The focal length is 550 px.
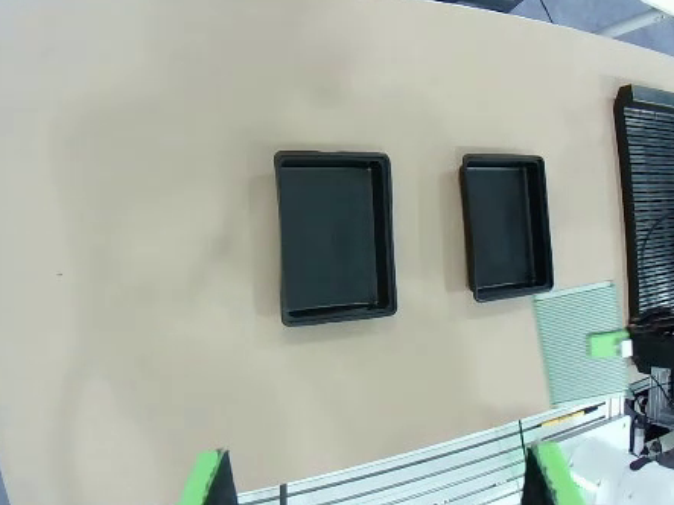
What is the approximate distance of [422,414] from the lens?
0.682 meters

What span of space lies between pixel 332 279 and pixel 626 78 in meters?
0.633

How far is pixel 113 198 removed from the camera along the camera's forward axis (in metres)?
0.552

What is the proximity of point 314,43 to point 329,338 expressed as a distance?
0.354 metres

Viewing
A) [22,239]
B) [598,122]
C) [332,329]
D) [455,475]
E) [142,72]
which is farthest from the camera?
[455,475]

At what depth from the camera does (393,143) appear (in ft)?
2.188

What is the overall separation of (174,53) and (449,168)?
14.56 inches

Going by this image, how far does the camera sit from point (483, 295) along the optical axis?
676 mm

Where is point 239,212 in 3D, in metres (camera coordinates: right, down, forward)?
(-0.108, -0.045, 0.600)

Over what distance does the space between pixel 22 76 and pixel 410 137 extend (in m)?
0.469

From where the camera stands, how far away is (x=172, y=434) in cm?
57.0

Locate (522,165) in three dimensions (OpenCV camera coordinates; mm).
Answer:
(256, -125, 727)

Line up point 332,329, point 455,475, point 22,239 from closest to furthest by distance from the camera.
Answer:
point 22,239 < point 332,329 < point 455,475

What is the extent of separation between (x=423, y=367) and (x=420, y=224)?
0.598 feet

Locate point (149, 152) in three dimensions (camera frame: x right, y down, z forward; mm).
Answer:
(-203, -109, 565)

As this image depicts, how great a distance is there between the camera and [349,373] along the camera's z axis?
2.121 feet

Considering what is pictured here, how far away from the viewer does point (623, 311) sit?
82.0 cm

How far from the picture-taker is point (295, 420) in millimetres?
622

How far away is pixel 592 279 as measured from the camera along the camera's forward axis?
0.790 m

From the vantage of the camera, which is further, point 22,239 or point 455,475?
point 455,475

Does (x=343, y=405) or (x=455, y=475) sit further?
(x=455, y=475)

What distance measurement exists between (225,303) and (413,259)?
0.237 meters
